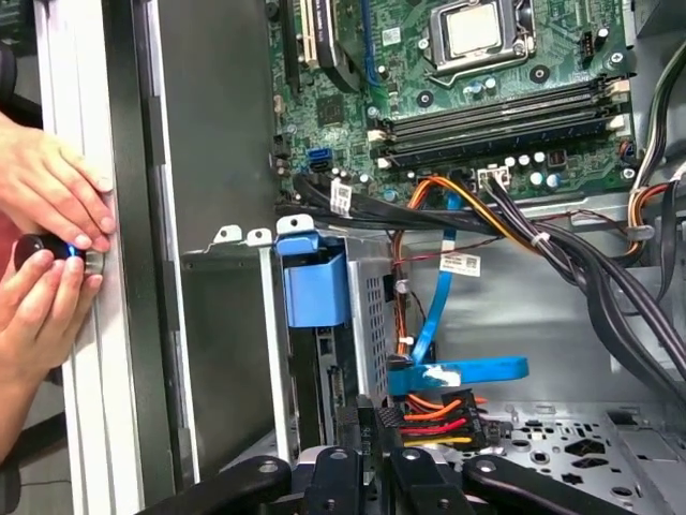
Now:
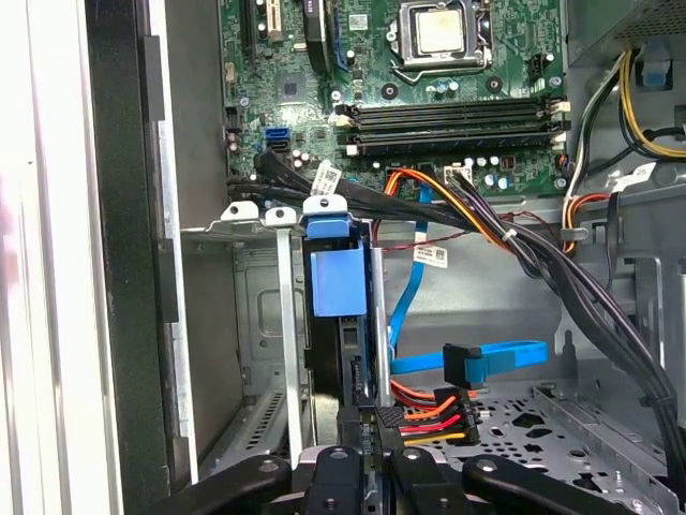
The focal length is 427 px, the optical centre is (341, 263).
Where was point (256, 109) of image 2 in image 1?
[302, 134]
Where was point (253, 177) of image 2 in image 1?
[298, 197]
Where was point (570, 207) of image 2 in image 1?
[635, 201]
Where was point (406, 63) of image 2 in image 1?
[439, 68]
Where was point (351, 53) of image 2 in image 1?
[381, 68]
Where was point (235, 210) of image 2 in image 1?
[224, 234]
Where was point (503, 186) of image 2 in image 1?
[552, 183]
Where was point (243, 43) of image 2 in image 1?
[287, 76]
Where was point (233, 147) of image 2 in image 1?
[280, 171]
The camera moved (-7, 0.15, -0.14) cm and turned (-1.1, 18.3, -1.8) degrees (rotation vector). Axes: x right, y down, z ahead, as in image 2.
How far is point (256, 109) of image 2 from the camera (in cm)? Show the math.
Match in image 1: (302, 134)
Lens distortion: small
Without the rotation = (302, 134) rotated by (1.1, -18.3, 1.8) degrees = (159, 110)
Parallax in x = 159 - 256 = -97 px
Pixels from centre = 159 - 341 = -182 px
Depth = (focal length * move right - pixels from centre * move ahead) / parallax = (427 * (-7) - (-182) * (-0.14)) / (-97) = (-2989 - 25.48) / (-97) = -3014.48 / (-97) = 31.1 cm
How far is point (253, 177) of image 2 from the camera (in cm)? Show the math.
Match in image 1: (298, 197)
Lens distortion: small
Without the rotation = (298, 197) rotated by (1.1, -18.3, 1.8) degrees = (153, 179)
Parallax in x = 153 - 253 = -100 px
Pixels from centre = 153 - 341 = -188 px
Depth = (focal length * move right - pixels from centre * move ahead) / parallax = (427 * (-7) - (-188) * (-0.14)) / (-100) = (-2989 - 26.32) / (-100) = -3015.32 / (-100) = 30.2 cm
